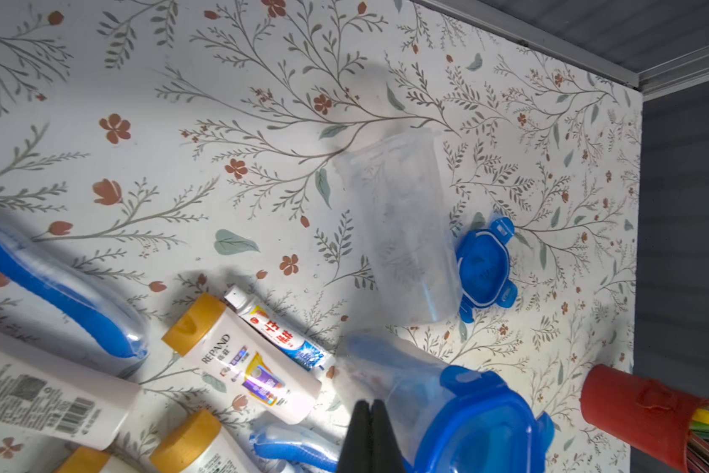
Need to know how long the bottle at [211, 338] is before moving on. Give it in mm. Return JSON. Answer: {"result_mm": 117}
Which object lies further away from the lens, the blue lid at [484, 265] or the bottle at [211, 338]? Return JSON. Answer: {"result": "blue lid"}
